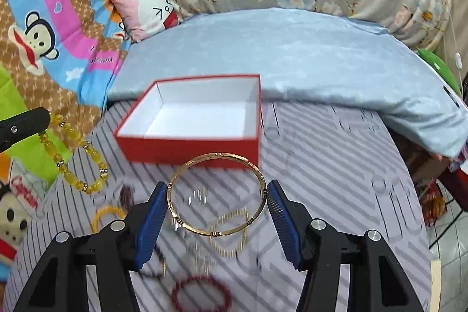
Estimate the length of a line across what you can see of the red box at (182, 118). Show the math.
Actual size ≈ 25.5 cm
Endpoints: (123, 118), (260, 120)
Size in pixels = √((260 - 123)² + (120 - 118)²) = 137 px
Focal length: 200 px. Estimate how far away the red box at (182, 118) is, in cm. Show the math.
Depth = focal length × actual size / size in pixels = 200 × 25.5 / 137 = 37.2 cm
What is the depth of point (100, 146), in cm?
38.4
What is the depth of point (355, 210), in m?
0.214
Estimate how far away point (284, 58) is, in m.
0.503
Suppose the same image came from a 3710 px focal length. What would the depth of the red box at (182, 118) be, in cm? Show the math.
Depth = focal length × actual size / size in pixels = 3710 × 25.5 / 137 = 690.5 cm
